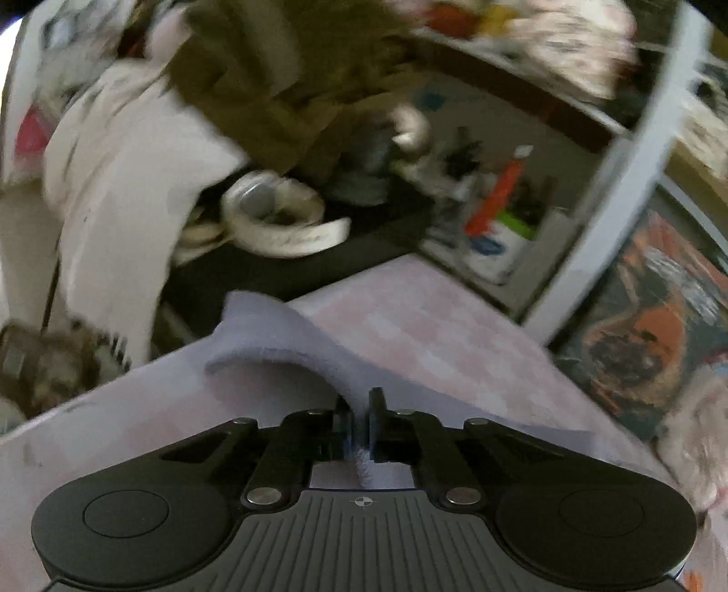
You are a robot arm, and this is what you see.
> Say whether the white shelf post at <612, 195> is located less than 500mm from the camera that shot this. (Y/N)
Y
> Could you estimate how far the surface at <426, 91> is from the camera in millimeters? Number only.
614
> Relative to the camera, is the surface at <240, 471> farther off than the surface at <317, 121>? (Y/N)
N
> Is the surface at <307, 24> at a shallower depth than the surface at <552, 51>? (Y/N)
Y
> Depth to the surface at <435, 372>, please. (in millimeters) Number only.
244
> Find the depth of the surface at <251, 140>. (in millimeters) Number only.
245
